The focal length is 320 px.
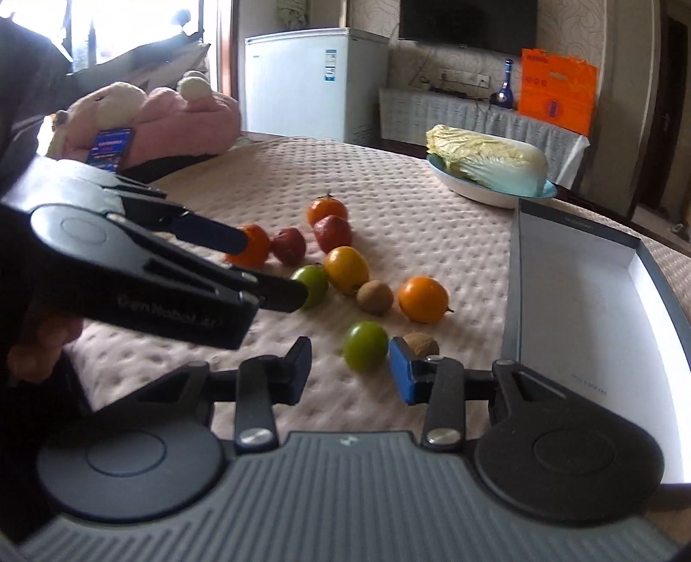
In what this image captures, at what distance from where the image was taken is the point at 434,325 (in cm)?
21.6

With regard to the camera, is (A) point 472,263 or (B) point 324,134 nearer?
(A) point 472,263

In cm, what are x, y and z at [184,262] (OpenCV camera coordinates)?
(-6.5, -0.1, 11.3)

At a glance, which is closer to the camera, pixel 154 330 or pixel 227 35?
pixel 154 330

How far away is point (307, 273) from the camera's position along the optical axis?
222mm

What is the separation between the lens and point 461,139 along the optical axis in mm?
431

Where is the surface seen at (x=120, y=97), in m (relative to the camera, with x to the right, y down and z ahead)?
(-0.411, -0.300, 0.400)

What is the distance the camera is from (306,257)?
27.9 cm

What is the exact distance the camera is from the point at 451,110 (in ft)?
5.157

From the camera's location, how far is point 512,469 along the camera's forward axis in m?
0.043

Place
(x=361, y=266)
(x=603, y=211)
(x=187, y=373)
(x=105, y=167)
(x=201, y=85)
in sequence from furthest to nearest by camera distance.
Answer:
(x=603, y=211) > (x=201, y=85) > (x=105, y=167) > (x=361, y=266) > (x=187, y=373)

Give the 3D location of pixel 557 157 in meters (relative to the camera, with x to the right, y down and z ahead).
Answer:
(1.077, -0.566, 1.350)

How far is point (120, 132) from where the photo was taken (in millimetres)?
391

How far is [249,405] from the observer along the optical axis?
66mm

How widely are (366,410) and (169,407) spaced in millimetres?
122

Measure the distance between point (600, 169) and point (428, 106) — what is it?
1.180m

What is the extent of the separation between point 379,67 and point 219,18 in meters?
1.252

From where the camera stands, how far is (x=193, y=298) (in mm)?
96

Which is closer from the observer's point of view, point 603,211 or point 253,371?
point 253,371

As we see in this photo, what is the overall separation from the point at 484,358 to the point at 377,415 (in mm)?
83

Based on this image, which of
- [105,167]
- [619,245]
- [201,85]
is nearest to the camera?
[619,245]

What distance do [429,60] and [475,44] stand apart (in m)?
0.365

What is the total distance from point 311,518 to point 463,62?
2303 mm
